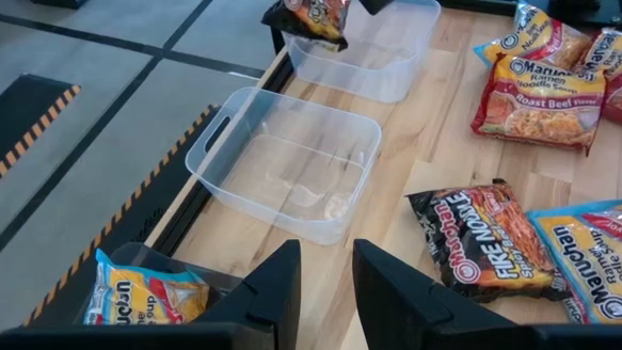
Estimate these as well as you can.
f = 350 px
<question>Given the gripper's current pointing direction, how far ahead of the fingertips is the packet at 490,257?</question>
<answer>Around 19.7 centimetres</answer>
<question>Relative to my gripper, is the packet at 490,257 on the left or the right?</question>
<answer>Right</answer>
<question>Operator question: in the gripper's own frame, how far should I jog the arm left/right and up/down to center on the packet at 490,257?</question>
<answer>18.1 centimetres to the right; 11.5 centimetres down</answer>
